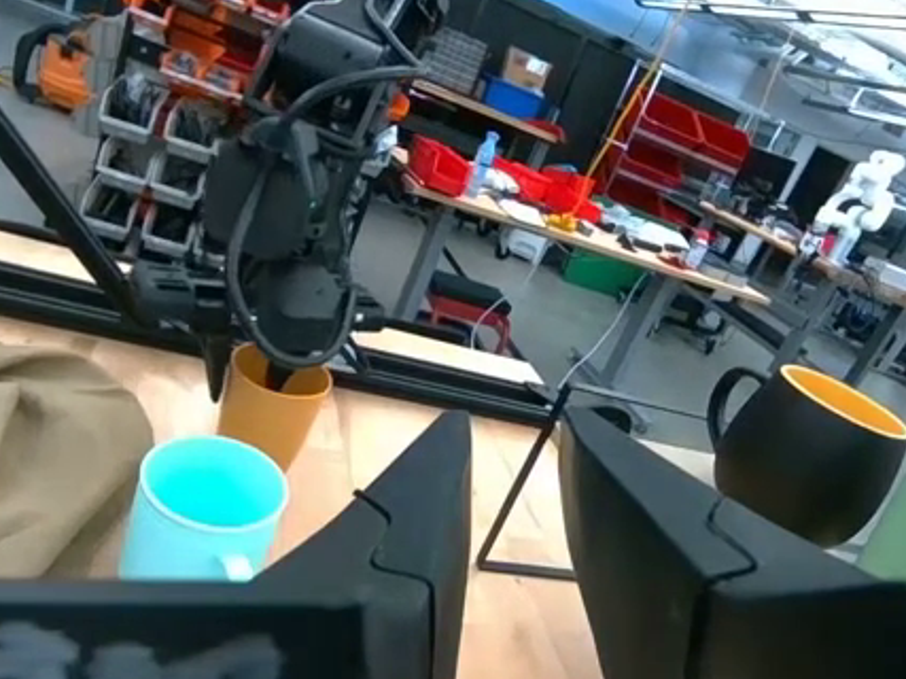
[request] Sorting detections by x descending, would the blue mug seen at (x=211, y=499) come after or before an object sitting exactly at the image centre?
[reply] after
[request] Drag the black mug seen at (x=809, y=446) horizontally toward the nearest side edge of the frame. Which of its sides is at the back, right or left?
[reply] left
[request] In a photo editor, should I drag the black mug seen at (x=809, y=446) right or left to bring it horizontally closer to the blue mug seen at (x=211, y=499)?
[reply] left
